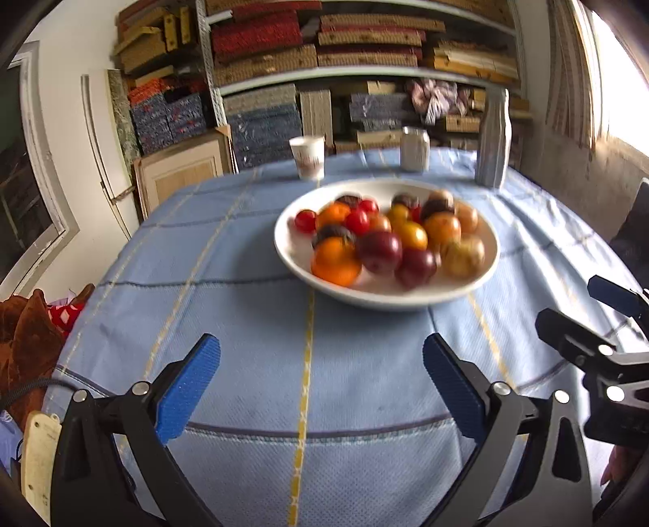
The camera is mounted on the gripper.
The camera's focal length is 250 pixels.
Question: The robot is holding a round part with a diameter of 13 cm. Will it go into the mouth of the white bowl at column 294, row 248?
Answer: Yes.

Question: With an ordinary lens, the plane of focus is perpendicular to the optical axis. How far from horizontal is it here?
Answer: 51°.

